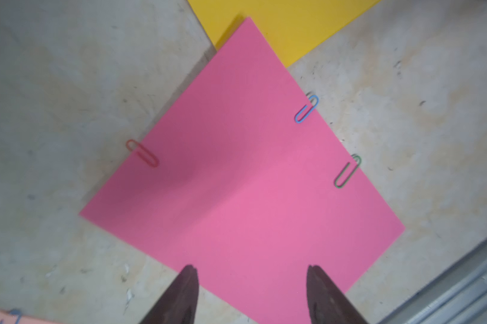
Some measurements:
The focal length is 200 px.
Query: How far would my fingertips travel in a straight line to get to the magenta sheet @ x=241, y=171?
[A] 1.1 inches
[B] 2.3 inches
Result: B
